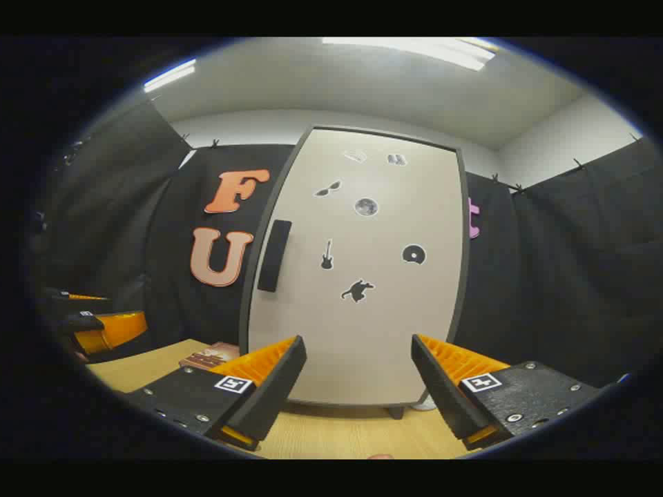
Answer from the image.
[request] Which is nearer in depth, the surface at x=507, y=272 or the surface at x=282, y=271?
[reply] The surface at x=282, y=271
[request] Give the depth of the dark vertical handle at x=274, y=255 relative to the camera. Answer in mm.
[reply] 359 millimetres
[request] What's the range from the camera to the surface at x=458, y=233? Answer in mm.
[reply] 379 millimetres
[request] Need depth of the surface at x=392, y=219 from the camera. Answer in mm.
[reply] 393 millimetres
[request] Tell me how far into the scene the surface at x=417, y=244 sits, measured from the camera. Answer in mm.
[reply] 379 millimetres
[request] Say whether the surface at x=274, y=288 is located less than 500 millimetres from the camera that shot this.
[reply] Yep
[request] What's the depth of the surface at x=295, y=324 in this frame? Answer in mm.
[reply] 354 millimetres
